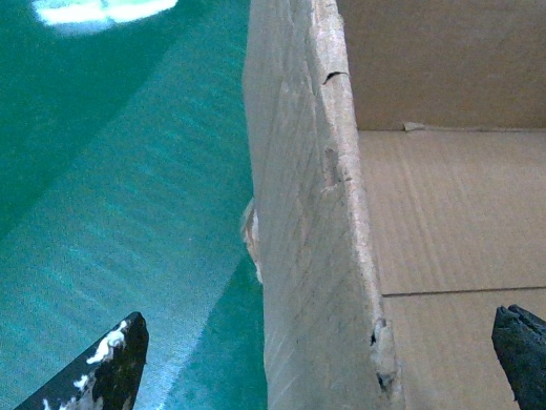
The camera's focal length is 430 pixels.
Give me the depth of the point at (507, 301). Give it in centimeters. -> 27.9 centimeters
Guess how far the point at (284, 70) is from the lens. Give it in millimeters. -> 134 millimeters
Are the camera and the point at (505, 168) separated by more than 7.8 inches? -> yes
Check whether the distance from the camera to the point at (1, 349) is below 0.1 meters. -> no
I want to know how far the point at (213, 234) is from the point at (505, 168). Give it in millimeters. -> 246 millimeters
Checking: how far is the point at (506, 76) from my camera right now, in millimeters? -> 322 millimeters
